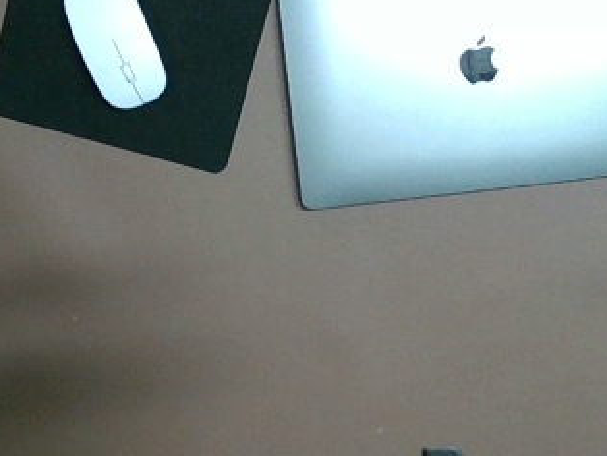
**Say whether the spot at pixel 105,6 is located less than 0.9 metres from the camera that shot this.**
Yes

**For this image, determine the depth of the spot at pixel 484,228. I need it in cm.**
63.4 centimetres

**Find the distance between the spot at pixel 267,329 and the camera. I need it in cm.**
64.1 centimetres

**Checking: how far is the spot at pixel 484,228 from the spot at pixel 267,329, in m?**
0.199 metres

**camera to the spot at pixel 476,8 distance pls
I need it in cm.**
59.6 centimetres

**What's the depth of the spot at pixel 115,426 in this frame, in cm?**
65.1 centimetres

